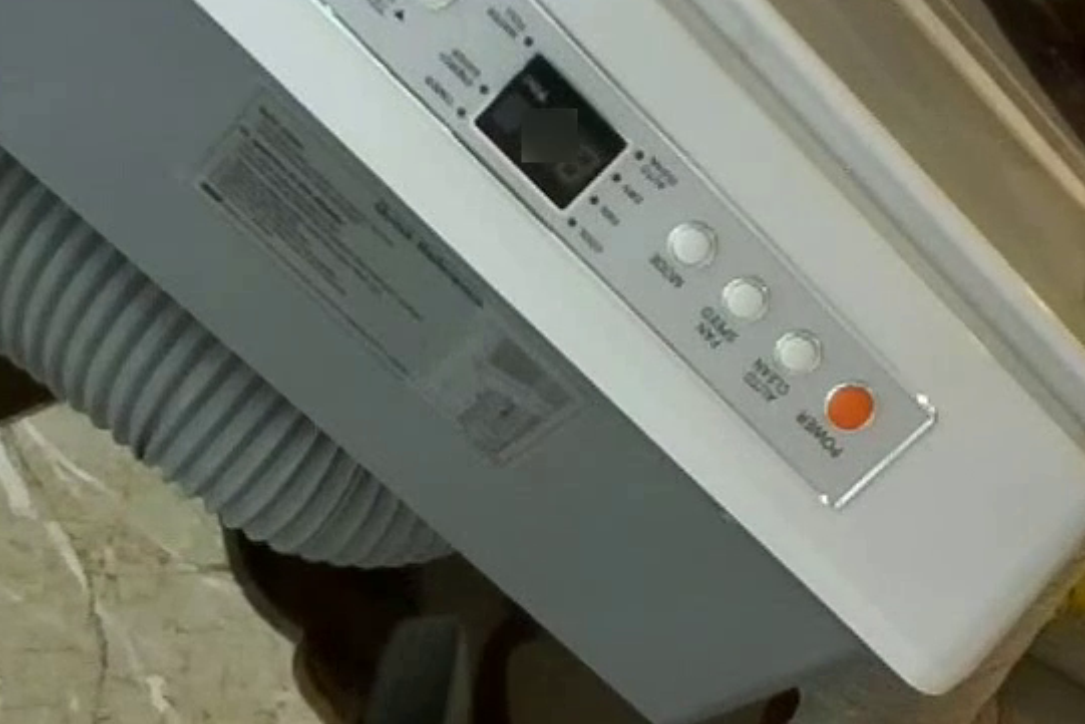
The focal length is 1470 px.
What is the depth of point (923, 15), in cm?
58.2
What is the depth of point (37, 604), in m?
0.915
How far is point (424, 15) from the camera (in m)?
0.450
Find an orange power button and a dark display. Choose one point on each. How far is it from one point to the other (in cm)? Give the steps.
Orange power button: pixel (851, 400), depth: about 49.4 cm
Dark display: pixel (540, 123), depth: about 46.2 cm
Gap in the image plane: about 13.4 cm
Depth gap = 49.4 - 46.2 = 3.2 cm
Straight-line distance = sqrt(gap in the image plane^2 + depth gap^2) = sqrt(13.4^2 + 3.2^2) = 13.8 cm
